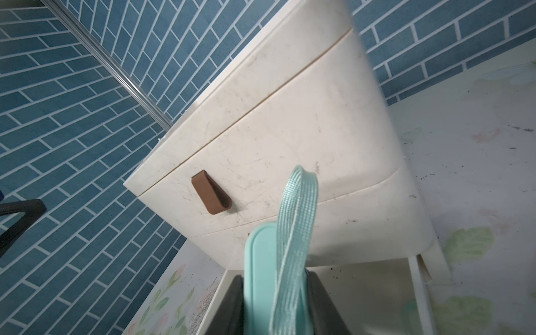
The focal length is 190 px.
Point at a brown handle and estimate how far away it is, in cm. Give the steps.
Location: (216, 200)
Edge pixels: (199, 172), (223, 211)
Span in the image = sqrt((223 - 199)^2 + (211 - 172)^2) = 46 px
Actual span: about 3.6 cm
Depth = focal length * actual span / span in the image = 190 * 3.6 / 46 = 14.9 cm
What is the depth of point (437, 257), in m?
0.163
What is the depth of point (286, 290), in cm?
6.8
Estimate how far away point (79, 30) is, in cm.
66.7
